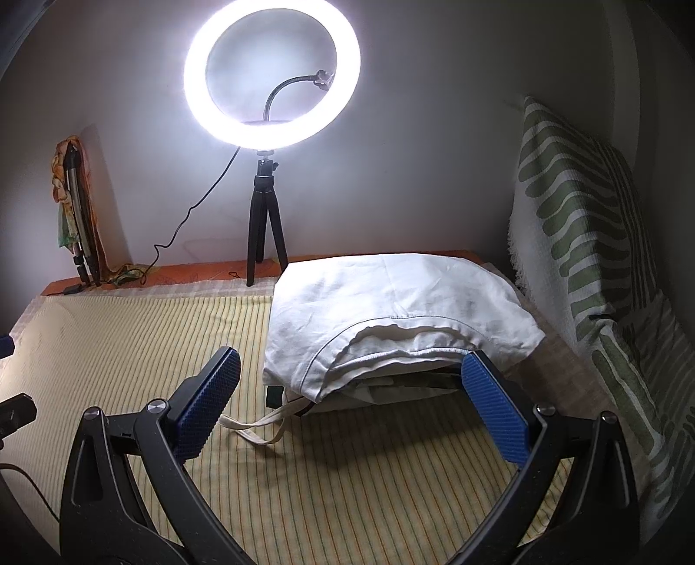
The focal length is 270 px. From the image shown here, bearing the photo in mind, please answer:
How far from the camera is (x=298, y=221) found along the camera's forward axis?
46.9cm

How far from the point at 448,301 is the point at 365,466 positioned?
0.583ft

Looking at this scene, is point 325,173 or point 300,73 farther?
point 325,173

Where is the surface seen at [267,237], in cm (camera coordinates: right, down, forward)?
(-14.2, -6.6, 43.5)

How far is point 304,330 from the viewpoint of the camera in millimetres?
225

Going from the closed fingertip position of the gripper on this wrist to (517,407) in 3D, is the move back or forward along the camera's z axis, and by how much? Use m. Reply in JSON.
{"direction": "back", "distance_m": 0.067}

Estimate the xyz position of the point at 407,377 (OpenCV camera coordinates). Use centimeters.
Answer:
(5.0, 9.0, 22.4)

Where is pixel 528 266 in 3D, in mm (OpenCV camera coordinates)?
(361, -20, 459)

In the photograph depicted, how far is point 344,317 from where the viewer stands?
24.3 cm

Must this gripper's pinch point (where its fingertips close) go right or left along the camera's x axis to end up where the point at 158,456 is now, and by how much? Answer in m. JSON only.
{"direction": "left", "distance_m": 0.046}

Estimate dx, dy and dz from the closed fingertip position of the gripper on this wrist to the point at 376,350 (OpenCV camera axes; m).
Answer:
(0.019, 0.024, 0.083)

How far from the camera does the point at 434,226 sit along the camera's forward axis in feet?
1.682

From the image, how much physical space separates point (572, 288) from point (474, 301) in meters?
0.287

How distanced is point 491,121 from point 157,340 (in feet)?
2.159

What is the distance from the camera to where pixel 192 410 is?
0.207ft

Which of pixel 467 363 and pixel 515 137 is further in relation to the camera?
pixel 515 137

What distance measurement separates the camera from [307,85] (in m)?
0.277

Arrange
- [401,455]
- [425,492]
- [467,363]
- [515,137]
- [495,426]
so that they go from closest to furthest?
[495,426] → [467,363] → [425,492] → [401,455] → [515,137]

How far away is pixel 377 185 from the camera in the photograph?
1.471 feet

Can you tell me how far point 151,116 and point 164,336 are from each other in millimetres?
339

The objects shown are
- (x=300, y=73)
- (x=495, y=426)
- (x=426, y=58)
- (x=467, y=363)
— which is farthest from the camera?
(x=426, y=58)

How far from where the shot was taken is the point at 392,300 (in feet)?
0.851

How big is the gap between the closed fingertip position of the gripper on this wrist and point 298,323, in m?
0.112

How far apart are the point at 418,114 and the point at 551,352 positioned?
1.444ft

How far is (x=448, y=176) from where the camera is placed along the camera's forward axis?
1.491 ft

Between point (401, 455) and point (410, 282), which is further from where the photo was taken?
point (410, 282)

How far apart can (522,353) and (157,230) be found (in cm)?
56.2
